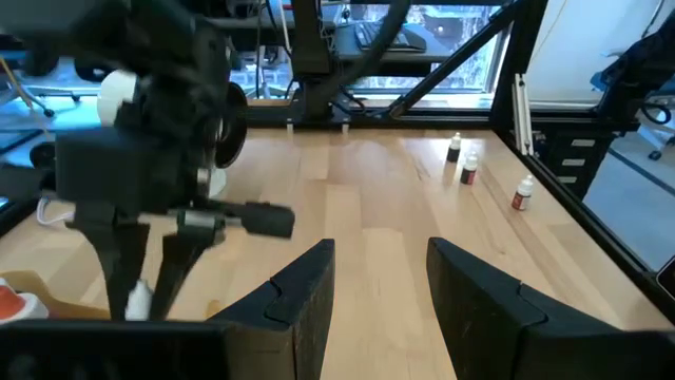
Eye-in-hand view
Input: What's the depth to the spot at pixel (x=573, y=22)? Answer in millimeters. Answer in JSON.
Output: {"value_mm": 2803}
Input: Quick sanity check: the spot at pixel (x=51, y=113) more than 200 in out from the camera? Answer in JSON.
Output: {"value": false}
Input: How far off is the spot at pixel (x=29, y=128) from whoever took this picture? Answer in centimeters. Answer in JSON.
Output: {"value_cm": 273.9}
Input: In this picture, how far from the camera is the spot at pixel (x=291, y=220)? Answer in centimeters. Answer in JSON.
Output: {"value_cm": 23.2}
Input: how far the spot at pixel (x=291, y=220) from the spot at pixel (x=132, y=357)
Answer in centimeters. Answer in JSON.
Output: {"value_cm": 19.7}
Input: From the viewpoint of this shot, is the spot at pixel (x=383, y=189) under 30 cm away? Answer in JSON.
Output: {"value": false}
